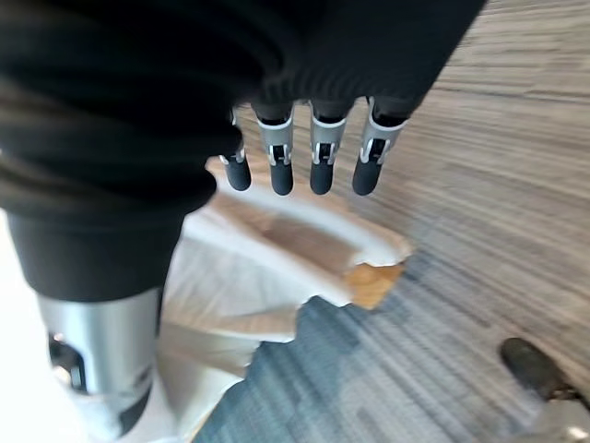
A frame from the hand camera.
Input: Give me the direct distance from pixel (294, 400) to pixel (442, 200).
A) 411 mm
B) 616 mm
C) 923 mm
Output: B
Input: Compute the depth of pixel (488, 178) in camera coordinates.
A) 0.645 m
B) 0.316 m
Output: A
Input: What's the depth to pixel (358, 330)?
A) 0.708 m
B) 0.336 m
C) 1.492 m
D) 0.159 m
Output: A
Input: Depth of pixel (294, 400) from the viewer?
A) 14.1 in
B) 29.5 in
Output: B
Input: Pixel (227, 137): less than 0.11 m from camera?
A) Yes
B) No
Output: A
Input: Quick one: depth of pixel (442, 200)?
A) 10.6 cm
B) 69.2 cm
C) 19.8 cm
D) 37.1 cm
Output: B
